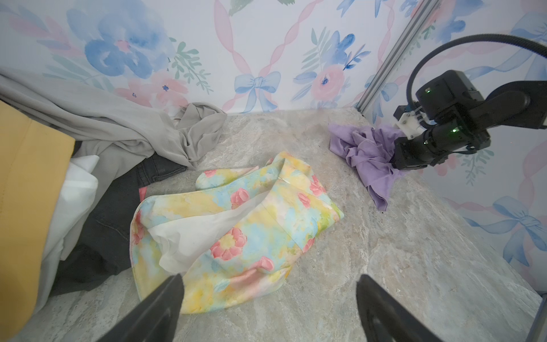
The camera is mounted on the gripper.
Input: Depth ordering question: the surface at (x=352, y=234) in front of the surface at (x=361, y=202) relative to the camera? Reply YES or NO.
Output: YES
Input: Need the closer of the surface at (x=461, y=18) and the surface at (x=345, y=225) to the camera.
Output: the surface at (x=345, y=225)
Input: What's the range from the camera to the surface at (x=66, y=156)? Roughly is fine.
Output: 22 cm
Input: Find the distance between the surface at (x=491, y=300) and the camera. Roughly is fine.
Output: 41 cm
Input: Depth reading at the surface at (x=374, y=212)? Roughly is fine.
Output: 47 cm
